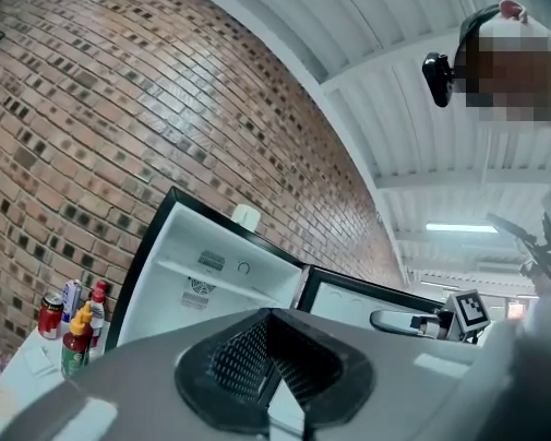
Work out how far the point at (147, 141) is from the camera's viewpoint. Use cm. approx. 48.0 centimeters
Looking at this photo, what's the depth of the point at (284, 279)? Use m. approx. 0.488 meters
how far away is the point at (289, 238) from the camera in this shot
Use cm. approx. 95.3 centimeters
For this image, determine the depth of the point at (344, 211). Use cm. approx. 140.1 centimeters
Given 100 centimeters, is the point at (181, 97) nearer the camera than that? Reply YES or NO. YES
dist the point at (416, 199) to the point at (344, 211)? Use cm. approx. 177.6 centimeters
